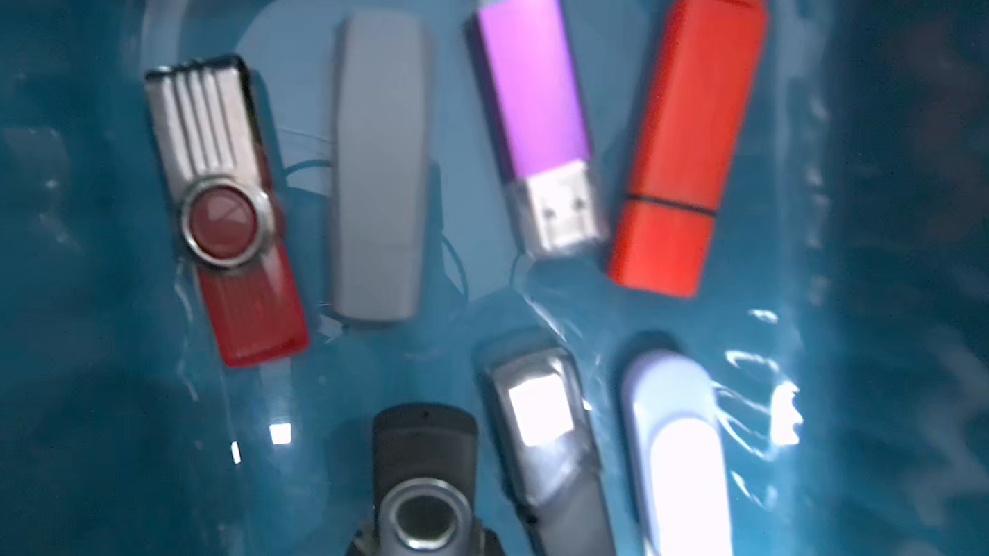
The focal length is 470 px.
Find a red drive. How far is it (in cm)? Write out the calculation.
Position in the image: (710, 48)
Opposite edges: (641, 128), (733, 151)
Size in the image = sqrt((733 - 641)**2 + (151 - 128)**2) = 95 px
Real size ~ 1.7 cm
Distance = focal length * real size / size in the image = 470 * 1.7 / 95 = 8.4 cm
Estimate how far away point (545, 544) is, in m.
0.104
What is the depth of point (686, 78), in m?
0.087
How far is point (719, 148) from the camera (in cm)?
8.9
